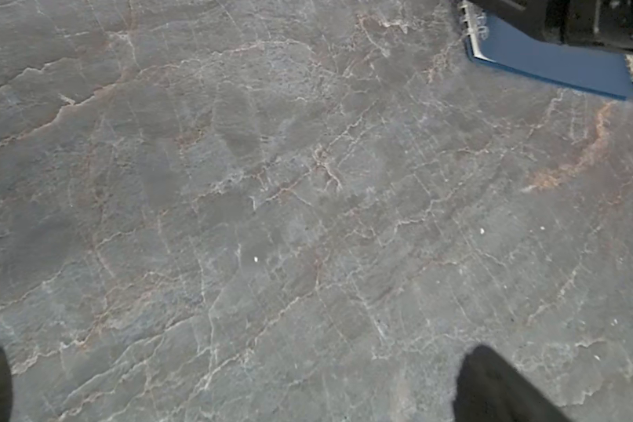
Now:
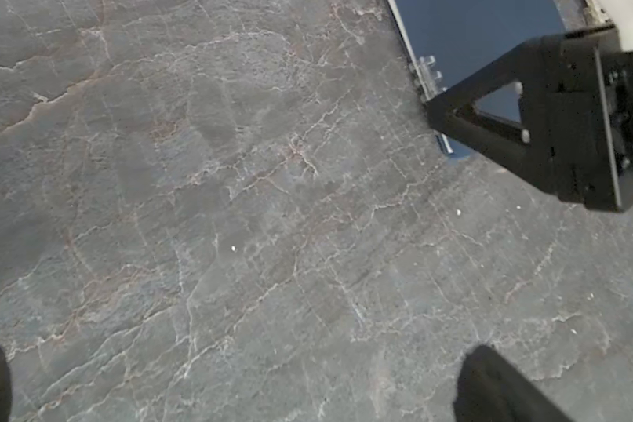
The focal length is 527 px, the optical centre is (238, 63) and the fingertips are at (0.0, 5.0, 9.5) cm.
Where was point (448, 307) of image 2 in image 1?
[470, 327]
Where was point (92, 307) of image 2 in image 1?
[115, 314]
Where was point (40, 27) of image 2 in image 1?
[68, 29]
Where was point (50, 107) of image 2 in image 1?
[77, 109]
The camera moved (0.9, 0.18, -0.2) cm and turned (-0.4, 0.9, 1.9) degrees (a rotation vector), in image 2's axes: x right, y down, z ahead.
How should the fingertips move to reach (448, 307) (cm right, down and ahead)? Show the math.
In image 1: (470, 327)
Lens distortion: small
Corrected for the turn = (470, 327) rotated by (0.4, -0.9, -1.9) degrees = (468, 313)
Disparity in x = 468 - 448 = 20 px
Pixels from centre = 468 - 238 = 230 px
Depth = (focal length * move right - pixels from centre * move ahead) / disparity = (527 * 0.9 - 230 * (-0.2)) / 20 = (474.3 - (-46)) / 20 = 520.3 / 20 = 26.0 cm
Right of the camera: about 10.3 cm
Down from the camera: about 11.2 cm
From the fingertips = (right, down, depth) - fingertips = (10.3, 11.2, 26.0) - (0.0, 5.0, 9.5) = (10.3, 6.2, 16.5) cm
Between the fingers? no
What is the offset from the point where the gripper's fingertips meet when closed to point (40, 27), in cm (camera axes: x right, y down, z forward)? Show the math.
In image 1: (68, 29)
Lens distortion: small
Corrected for the turn = (68, 29) rotated by (0.4, -0.9, -1.9) degrees = (58, 31)
Disparity in x = 58 - 40 = 18 px
Pixels from centre = 58 - 238 = -180 px
Depth = (focal length * move right - pixels from centre * move ahead) / disparity = (527 * 0.9 - (-180) * (-0.2)) / 18 = (474.3 - 36) / 18 = 438.3 / 18 = 24.4 cm
Right of the camera = (x - centre x) * depth / focal length = (40 - 238) * 24.4 / 527 = -9.2 cm
Down from the camera = (y - centre y) * depth / focal length = (27 - 63) * 24.4 / 527 = -1.7 cm
From the fingertips = (right, down, depth) - fingertips = (-9.2, -1.7, 24.4) - (0.0, 5.0, 9.5) = (-9.2, -6.7, 14.9) cm
Between the fingers? no
